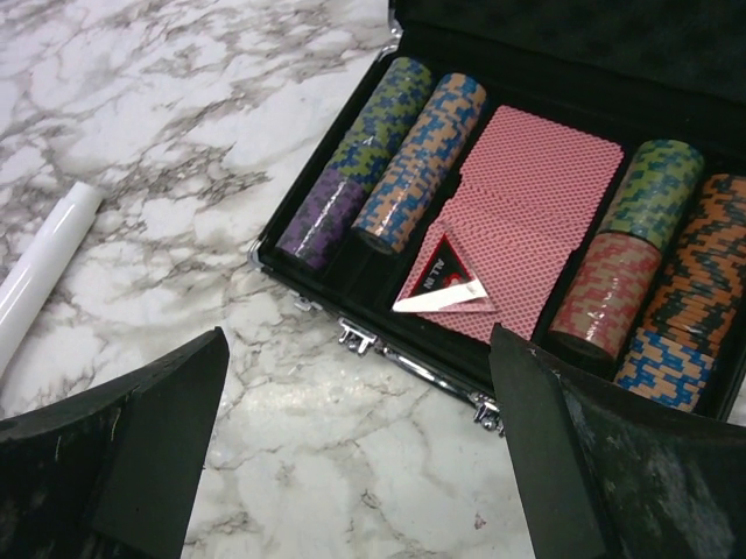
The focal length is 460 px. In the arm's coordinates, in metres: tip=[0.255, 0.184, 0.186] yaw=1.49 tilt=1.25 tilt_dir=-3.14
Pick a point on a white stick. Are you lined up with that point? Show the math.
White stick: at (40, 267)
Spot straight below the gripper: (434, 401)
Error right in the image ~ -0.324 m
Error up in the image ~ 0.119 m
Image right, in the arm's axes = (cos(yaw), sin(yaw)) = (cos(1.49), sin(1.49)) = (0.081, 0.997)
Image up, in the arm's axes = (-sin(yaw), cos(yaw)) = (-0.997, 0.081)
Move = error right * image right + error up * image up = -0.324 * (0.081, 0.997) + 0.119 * (-0.997, 0.081) = (-0.145, -0.313) m
Target = tip + move = (0.255, 0.184) + (-0.145, -0.313) = (0.110, -0.129) m
Distance to move = sqrt((-0.145)**2 + (-0.313)**2) = 0.345 m
Lined up (within 0.02 m)? 0.345 >= 0.02, so no
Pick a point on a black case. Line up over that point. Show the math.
Black case: at (631, 72)
Spot straight below the gripper: (434, 401)
Error right in the image ~ 0.149 m
Error up in the image ~ 0.198 m
Image right, in the arm's axes = (cos(yaw), sin(yaw)) = (cos(1.49), sin(1.49)) = (0.081, 0.997)
Image up, in the arm's axes = (-sin(yaw), cos(yaw)) = (-0.997, 0.081)
Move = error right * image right + error up * image up = 0.149 * (0.081, 0.997) + 0.198 * (-0.997, 0.081) = (-0.185, 0.165) m
Target = tip + move = (0.255, 0.184) + (-0.185, 0.165) = (0.070, 0.349) m
Distance to move = sqrt((-0.185)**2 + 0.165**2) = 0.248 m
Lined up to begin with (within 0.02 m)? 0.248 >= 0.02, so no
